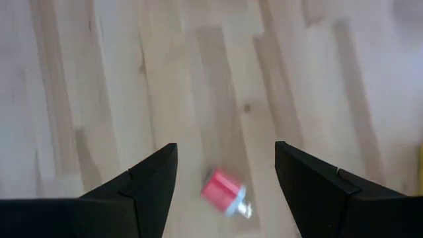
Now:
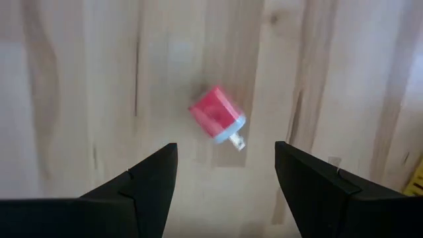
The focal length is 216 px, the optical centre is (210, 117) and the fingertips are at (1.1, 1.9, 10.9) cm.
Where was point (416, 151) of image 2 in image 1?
[412, 180]
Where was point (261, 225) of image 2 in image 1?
out of view
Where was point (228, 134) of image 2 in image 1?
[235, 206]
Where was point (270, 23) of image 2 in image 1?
[245, 111]
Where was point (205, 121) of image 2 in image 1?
[215, 200]
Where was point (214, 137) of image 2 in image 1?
[225, 211]
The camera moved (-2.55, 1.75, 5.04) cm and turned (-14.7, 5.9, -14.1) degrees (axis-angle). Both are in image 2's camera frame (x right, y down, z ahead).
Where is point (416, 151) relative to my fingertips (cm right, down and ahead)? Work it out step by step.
In image 1: (412, 180)
Lens distortion: small
Without the rotation = (412, 180) rotated by (14.7, -5.9, 14.1) degrees = (352, 159)
Shift in x = 352 - 416 = -64 px
Pixels from centre = 352 - 210 = 142 px
Depth = (focal length · move right - pixels from centre · move ahead) / shift = (216 · (-2.55) - 142 · 5.04) / (-64) = (-550.8 - 715.68) / (-64) = -1266.48 / (-64) = 19.8 cm
Right of the camera ≈ 19.2 cm
Down from the camera ≈ 3.2 cm
Offset = (right, down, depth) - fingertips = (19.2, 3.2, 19.8) - (1.1, 1.9, 10.9) = (18.1, 1.3, 8.9) cm
Would the fingertips close on that exact spot? no
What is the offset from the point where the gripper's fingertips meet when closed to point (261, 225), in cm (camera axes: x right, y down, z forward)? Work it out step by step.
In image 1: out of view, so can't triangulate
Estimated depth ≈ 20.2 cm
Right of the camera ≈ 4.9 cm
Down from the camera ≈ 10.3 cm
Offset = (right, down, depth) - fingertips = (4.9, 10.3, 20.2) - (1.1, 1.9, 10.9) = (3.8, 8.4, 9.3) cm
Would the fingertips close on that exact spot? no
